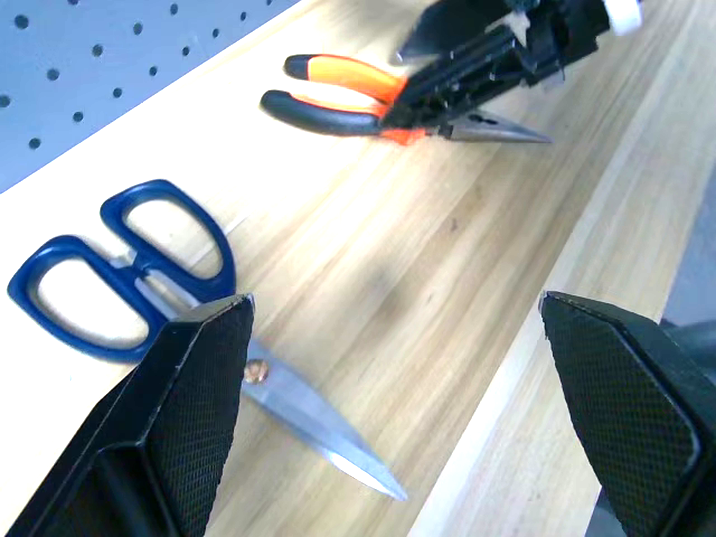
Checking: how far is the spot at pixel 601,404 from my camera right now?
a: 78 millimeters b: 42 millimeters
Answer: a
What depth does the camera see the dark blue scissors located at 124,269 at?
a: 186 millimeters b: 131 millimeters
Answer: a
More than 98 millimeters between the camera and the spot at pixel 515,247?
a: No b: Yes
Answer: b
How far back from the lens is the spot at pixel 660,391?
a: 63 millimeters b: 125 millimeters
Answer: a
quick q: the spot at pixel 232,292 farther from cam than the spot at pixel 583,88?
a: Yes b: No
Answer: b
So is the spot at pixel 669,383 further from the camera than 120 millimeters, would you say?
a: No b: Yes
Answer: a
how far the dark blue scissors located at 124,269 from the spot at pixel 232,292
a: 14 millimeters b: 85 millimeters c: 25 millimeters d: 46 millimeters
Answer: d
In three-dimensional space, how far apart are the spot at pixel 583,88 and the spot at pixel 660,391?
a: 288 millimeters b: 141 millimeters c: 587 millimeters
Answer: a
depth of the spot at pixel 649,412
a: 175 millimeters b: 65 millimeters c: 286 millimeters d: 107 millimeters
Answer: b
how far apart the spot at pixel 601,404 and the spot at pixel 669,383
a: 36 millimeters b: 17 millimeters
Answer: b
